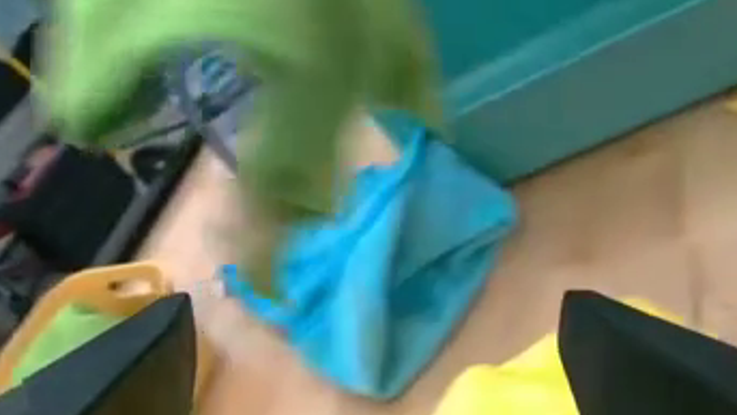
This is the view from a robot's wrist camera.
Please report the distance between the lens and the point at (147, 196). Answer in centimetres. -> About 74.4 centimetres.
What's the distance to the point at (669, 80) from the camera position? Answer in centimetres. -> About 42.2 centimetres.
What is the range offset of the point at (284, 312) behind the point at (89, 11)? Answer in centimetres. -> About 31.2 centimetres.
